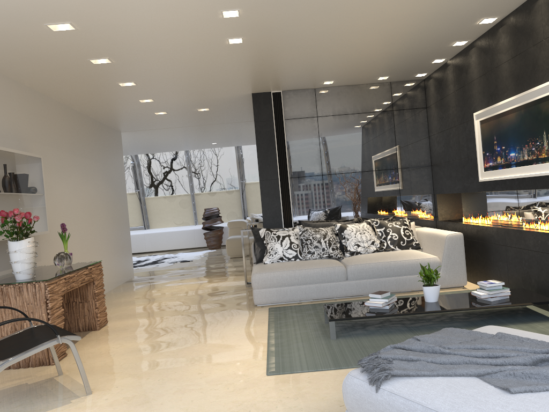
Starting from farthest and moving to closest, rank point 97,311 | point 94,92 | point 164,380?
point 94,92, point 97,311, point 164,380

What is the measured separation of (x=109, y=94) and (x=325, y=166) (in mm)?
3211

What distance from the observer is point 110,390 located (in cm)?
344

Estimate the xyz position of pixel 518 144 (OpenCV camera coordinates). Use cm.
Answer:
(241, -61, 471)

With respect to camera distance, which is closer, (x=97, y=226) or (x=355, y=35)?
(x=355, y=35)

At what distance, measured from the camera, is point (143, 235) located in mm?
14634

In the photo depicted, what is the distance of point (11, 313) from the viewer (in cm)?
415

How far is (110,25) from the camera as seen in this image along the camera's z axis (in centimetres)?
411

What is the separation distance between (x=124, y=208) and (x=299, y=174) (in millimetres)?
3977

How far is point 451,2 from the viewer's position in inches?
168

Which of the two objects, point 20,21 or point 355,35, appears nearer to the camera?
point 20,21

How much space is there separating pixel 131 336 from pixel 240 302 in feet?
5.33

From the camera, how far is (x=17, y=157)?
5.02 metres

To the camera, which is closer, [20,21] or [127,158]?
[20,21]

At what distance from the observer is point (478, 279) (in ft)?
19.3

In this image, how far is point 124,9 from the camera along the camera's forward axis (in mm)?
3816

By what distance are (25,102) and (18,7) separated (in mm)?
2280

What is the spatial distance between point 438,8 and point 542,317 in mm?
2965

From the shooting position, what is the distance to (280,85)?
6.79 m

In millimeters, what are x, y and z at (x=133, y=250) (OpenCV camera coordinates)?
(-4349, 1361, 14635)

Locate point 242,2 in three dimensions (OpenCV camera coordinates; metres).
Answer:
(-0.26, -1.66, 3.88)

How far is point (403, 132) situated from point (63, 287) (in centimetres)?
511

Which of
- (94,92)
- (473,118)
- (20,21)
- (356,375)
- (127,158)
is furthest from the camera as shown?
(127,158)
